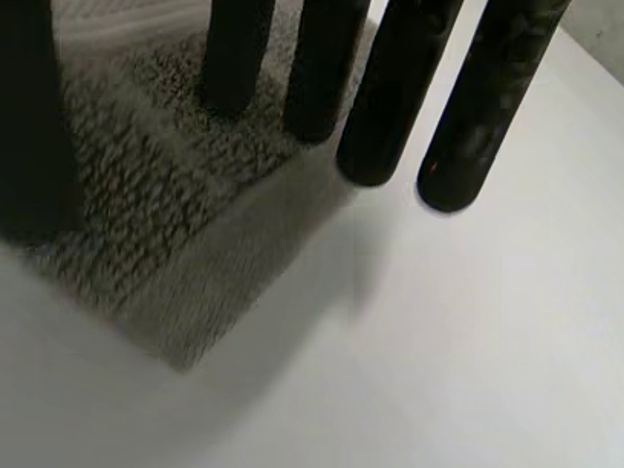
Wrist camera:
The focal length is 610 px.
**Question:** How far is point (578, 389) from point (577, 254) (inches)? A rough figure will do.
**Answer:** 3 inches or so.

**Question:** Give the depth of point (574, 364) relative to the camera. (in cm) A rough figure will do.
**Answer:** It's 29 centimeters away.

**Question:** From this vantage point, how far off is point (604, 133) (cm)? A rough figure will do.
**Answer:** Estimated at 48 centimeters.

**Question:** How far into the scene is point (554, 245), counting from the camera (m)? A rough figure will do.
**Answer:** The camera is 0.33 meters from point (554, 245).

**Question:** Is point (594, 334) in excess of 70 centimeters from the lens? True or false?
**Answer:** False

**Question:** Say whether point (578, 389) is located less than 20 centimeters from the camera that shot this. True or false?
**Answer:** False

